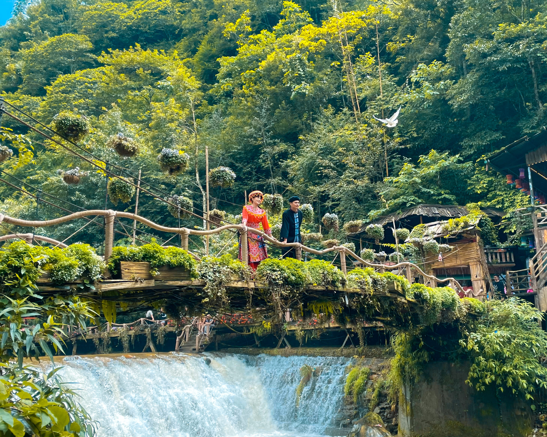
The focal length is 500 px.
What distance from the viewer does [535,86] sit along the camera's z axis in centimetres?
2175

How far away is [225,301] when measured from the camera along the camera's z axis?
6977mm

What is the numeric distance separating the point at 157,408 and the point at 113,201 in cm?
651

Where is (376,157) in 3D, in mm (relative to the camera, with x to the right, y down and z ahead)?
(4904, -2923, 24047)

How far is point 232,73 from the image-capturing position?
3209 cm

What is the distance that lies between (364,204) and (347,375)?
9.64m

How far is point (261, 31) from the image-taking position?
111 ft

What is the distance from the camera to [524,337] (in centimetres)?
1296

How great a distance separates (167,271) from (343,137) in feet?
63.2

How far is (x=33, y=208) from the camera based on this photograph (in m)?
25.1

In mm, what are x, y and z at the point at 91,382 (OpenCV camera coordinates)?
(-4493, 4048, 12430)

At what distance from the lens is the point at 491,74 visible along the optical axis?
74.4 ft

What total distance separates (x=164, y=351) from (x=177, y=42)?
2583cm

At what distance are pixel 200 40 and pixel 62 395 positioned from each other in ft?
121

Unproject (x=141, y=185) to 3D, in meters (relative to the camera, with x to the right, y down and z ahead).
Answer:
(-7.10, -1.79, 27.23)

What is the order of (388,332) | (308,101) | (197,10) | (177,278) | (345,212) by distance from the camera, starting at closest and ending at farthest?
(177,278)
(388,332)
(345,212)
(308,101)
(197,10)

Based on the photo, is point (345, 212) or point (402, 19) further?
point (402, 19)

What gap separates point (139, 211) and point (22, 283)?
24.1 meters

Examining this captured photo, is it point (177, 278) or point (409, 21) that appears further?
point (409, 21)

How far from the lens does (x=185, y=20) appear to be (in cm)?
3947

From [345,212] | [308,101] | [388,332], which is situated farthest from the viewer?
[308,101]

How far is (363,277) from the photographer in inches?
372

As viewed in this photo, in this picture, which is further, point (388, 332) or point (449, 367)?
point (388, 332)
